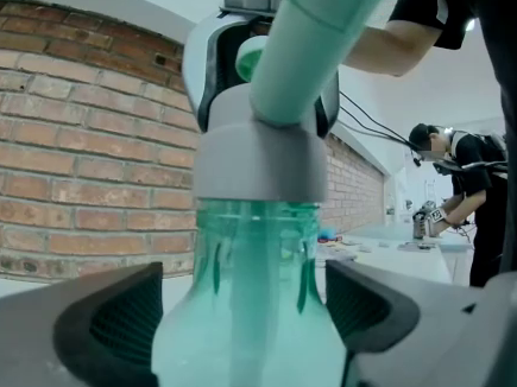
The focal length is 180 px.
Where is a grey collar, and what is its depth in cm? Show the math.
Location: (262, 159)
Edge pixels: (260, 122), (260, 201)
Size in pixels = 201 − 122 = 79 px
True size ≈ 3.1 cm
Distance from the camera = focal length × true size ÷ size in pixels = 180 × 3.1 ÷ 79 = 7.1 cm
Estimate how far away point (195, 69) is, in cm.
10.0
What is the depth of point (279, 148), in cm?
6.8
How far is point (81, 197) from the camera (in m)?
0.318
